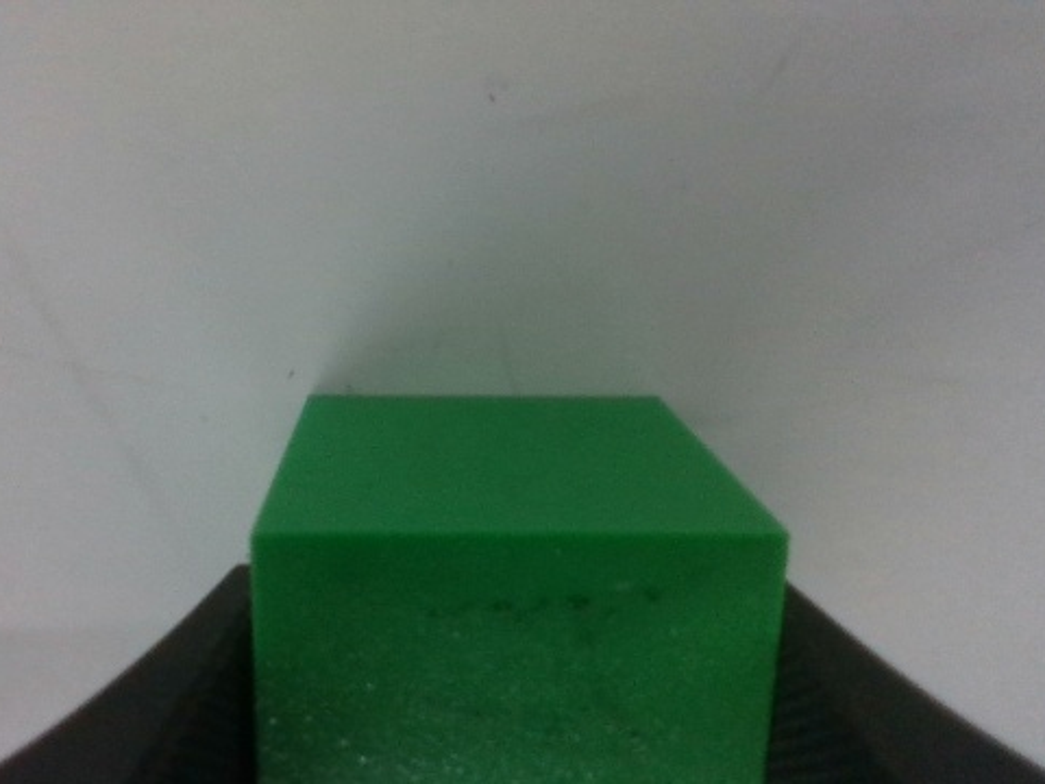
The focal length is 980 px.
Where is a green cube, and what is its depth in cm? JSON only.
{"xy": [521, 554], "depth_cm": 9.4}
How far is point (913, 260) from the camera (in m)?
0.139
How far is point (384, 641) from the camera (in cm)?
9.6
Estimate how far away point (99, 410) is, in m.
0.140
